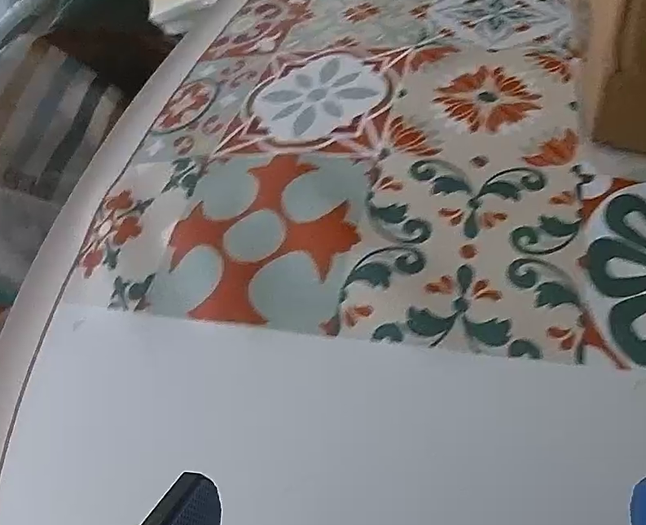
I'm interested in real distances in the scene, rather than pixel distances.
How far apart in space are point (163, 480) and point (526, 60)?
0.276 metres

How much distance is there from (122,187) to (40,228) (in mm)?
100

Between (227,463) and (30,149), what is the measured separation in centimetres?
31.0

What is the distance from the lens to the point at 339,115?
0.843 feet

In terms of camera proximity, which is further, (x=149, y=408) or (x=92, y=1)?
(x=92, y=1)

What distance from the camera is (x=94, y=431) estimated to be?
0.188 meters

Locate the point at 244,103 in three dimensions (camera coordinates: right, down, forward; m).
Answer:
(-0.049, -0.094, 0.285)

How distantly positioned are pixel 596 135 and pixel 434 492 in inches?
6.59

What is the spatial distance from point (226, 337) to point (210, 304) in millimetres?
18

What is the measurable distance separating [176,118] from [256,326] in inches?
6.60

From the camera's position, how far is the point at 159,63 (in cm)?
40.8

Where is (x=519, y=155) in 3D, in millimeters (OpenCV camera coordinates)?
(87, -51, 213)

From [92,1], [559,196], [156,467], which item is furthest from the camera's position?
[92,1]

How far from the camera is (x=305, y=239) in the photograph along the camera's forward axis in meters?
0.213

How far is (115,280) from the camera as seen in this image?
231mm

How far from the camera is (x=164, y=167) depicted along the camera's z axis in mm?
270

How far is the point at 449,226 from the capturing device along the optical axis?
19.9 cm

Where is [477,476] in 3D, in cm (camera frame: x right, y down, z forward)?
(4.7, 6.7, 14.2)

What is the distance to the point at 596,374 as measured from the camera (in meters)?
0.149

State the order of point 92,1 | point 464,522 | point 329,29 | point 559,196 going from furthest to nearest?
point 92,1 → point 329,29 → point 559,196 → point 464,522

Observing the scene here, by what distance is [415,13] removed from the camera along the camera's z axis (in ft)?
1.014

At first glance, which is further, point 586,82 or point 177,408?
point 586,82

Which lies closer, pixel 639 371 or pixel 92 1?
pixel 639 371
